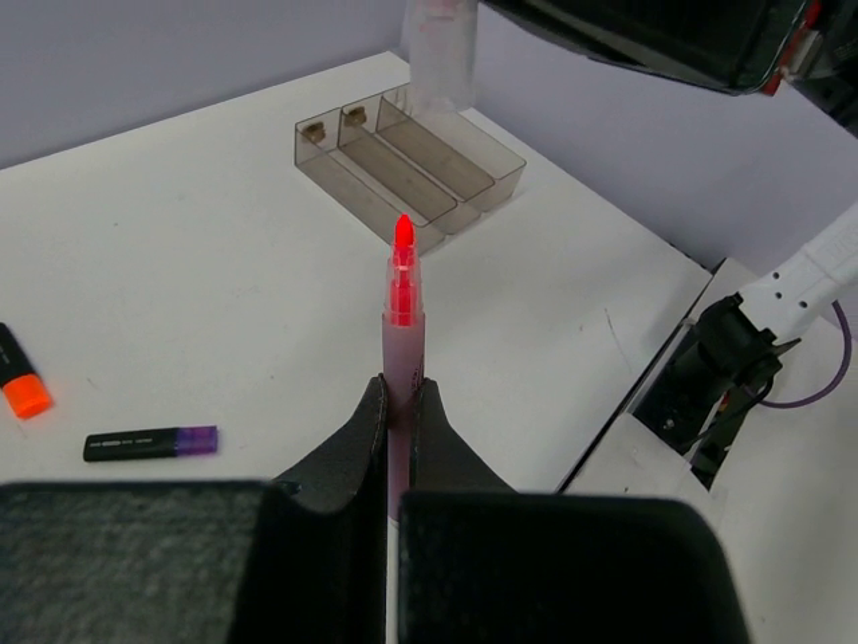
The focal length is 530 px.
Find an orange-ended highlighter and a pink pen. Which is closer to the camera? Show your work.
Orange-ended highlighter: at (24, 392), depth ≈ 45.0 cm
Pink pen: at (404, 321), depth ≈ 13.2 cm
Depths: 13.2 < 45.0
Answer: pink pen
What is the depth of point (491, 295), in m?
0.67
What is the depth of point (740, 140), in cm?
71.9
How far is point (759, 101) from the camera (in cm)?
68.3
